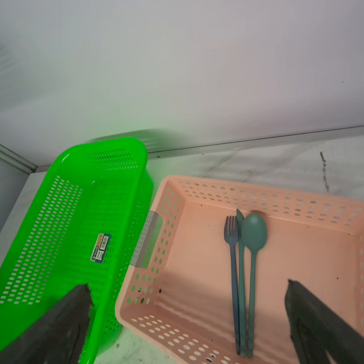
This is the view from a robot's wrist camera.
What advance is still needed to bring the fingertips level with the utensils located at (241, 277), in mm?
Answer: 146 millimeters or so.
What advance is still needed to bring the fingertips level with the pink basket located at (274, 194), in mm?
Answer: 177 millimeters or so.
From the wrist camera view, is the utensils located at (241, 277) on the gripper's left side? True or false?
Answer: false
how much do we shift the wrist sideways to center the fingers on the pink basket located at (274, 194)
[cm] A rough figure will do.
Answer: 13 centimeters to the right to line up with the pink basket located at (274, 194).
